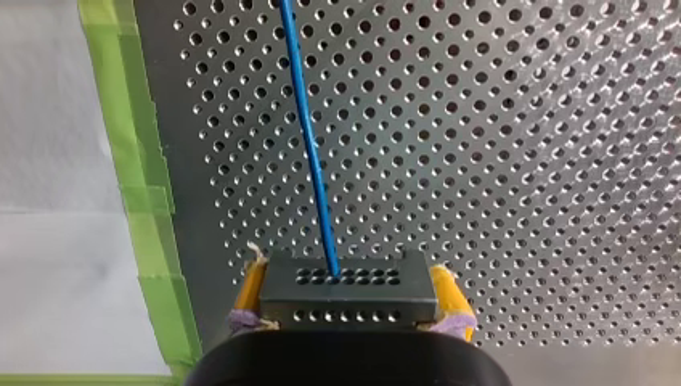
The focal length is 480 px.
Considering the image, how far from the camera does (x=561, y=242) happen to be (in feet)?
1.320

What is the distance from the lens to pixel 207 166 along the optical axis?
0.390 meters

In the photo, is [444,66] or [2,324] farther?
[2,324]

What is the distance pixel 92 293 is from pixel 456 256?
1.124 feet

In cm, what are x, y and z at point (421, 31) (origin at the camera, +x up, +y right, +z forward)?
(12.0, 5.4, 33.3)

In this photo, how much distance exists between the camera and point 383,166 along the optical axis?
38.1 cm

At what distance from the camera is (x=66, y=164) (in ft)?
1.321

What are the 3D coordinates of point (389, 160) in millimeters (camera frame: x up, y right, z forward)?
(36, 37, 378)

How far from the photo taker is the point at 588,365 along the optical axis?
1.523ft

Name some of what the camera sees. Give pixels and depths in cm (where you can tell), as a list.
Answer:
- thin blue cable [310, 151]
- black block-shaped connector [346, 285]
- perforated metal desk [521, 161]: 37.2 cm

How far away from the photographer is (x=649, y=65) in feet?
1.096

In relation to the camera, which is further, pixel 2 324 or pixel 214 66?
pixel 2 324

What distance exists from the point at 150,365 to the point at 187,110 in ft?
0.946

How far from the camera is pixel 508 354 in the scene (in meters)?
0.463

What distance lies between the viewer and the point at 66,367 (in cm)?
51.6

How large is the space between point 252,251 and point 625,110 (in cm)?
31.3

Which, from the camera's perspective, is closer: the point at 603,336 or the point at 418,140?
the point at 418,140

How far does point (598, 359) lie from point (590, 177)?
19.4cm
